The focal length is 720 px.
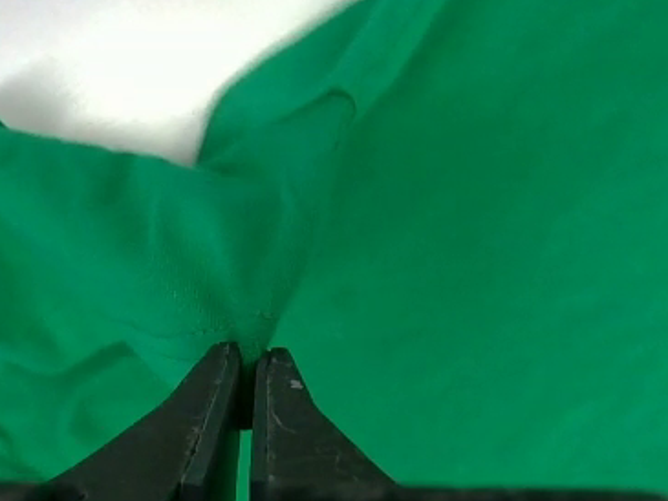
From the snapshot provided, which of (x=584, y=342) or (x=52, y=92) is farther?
(x=584, y=342)

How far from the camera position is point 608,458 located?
1.061 ft

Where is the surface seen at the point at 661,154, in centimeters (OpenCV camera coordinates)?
(13.2, -3.8, 30.1)

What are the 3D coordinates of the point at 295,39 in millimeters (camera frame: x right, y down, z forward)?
(-15, -80, 276)

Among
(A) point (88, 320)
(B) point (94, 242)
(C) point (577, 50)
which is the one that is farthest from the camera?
(C) point (577, 50)

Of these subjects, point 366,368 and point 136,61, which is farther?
point 366,368

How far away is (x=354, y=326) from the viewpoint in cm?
30.0

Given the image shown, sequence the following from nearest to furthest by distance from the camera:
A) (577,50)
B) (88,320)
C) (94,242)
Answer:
(94,242) < (88,320) < (577,50)

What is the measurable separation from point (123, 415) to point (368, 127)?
0.15m

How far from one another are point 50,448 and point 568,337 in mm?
224

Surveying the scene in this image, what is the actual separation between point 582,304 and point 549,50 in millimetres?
105

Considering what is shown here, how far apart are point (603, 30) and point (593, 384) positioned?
0.15m

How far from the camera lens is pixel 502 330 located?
30.8 cm

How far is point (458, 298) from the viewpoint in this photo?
303mm

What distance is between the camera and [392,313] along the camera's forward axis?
0.30 metres

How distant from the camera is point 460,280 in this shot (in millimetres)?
302

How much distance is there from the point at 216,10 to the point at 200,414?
0.675 feet

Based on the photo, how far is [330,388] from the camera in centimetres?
30.3

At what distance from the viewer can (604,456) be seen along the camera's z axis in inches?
12.72

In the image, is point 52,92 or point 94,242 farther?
point 52,92

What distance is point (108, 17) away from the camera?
266 mm

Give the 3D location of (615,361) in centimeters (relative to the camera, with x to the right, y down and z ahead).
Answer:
(12.1, 4.8, 31.6)

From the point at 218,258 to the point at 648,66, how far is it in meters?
0.19
